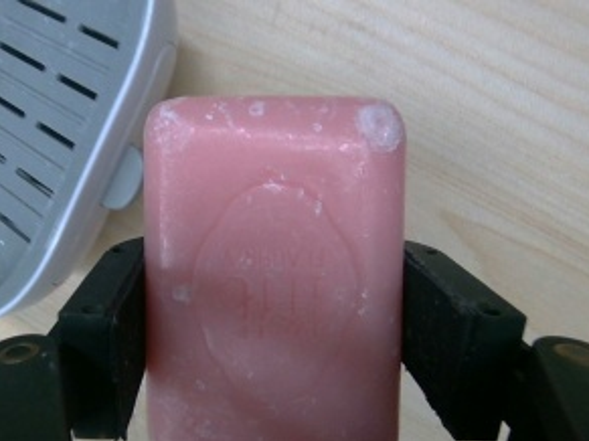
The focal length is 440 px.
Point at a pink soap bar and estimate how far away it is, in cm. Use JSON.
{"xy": [276, 170], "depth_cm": 7.6}
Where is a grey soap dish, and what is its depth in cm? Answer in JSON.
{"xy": [35, 83], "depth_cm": 14.3}
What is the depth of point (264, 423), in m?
0.082
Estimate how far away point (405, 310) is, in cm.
8.6
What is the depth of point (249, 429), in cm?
8.2
